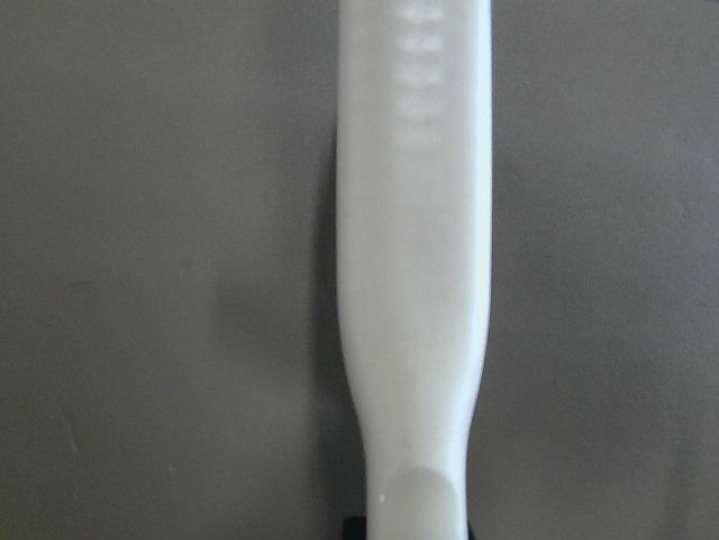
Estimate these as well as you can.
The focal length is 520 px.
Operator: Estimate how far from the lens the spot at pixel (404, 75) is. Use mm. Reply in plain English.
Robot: Measured from the camera, the spot at pixel (404, 75) is 158 millimeters away.
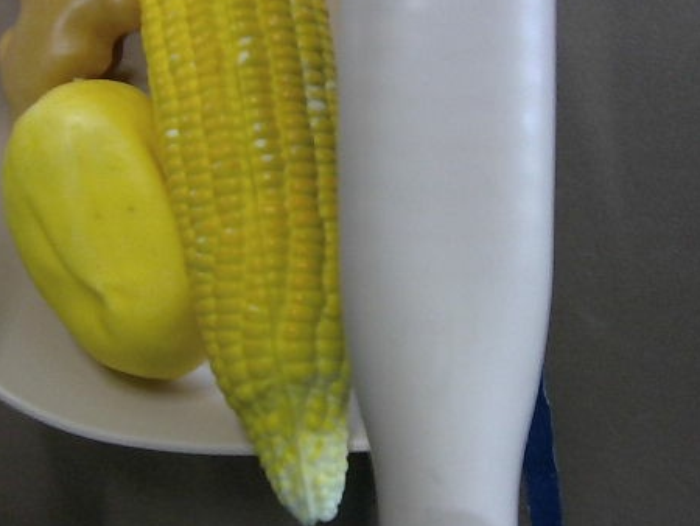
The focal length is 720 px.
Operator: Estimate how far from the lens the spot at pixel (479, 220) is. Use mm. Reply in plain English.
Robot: Measured from the camera, the spot at pixel (479, 220) is 104 millimeters away.
